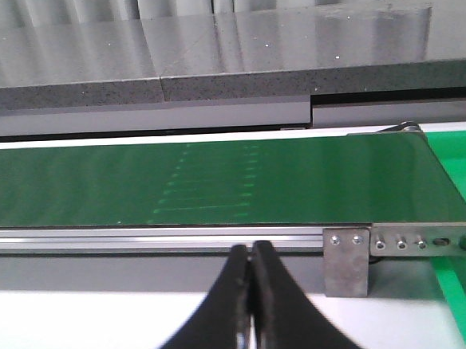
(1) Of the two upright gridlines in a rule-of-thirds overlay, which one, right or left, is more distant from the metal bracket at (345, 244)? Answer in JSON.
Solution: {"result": "left"}
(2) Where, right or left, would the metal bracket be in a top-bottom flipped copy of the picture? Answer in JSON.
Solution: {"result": "right"}
